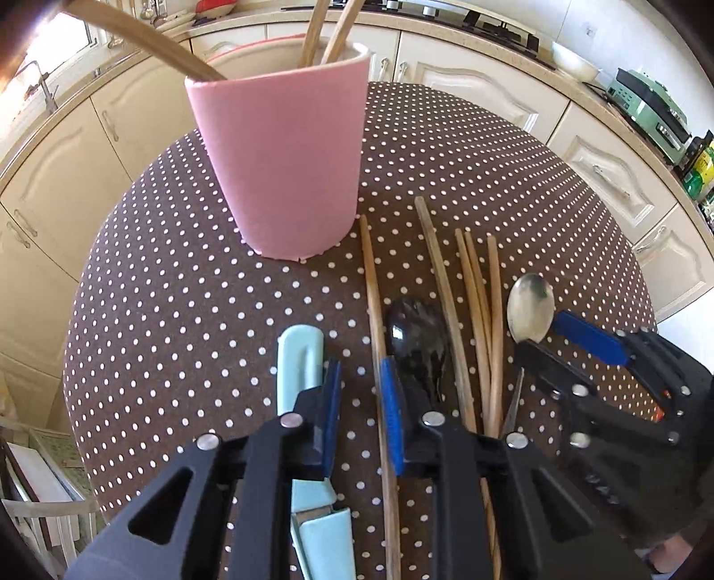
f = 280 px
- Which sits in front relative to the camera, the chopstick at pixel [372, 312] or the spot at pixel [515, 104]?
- The chopstick at pixel [372, 312] is closer.
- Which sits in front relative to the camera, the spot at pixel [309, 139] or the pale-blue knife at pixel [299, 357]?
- The spot at pixel [309, 139] is closer.
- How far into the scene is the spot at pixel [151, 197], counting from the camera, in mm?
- It's roughly 171 millimeters from the lens.
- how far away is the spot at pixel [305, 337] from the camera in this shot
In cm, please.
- Maybe 12 centimeters.
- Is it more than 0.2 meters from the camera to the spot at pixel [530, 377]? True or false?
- False.
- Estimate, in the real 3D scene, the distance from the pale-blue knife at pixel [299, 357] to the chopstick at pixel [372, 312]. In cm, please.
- Around 4 centimeters, point to point.
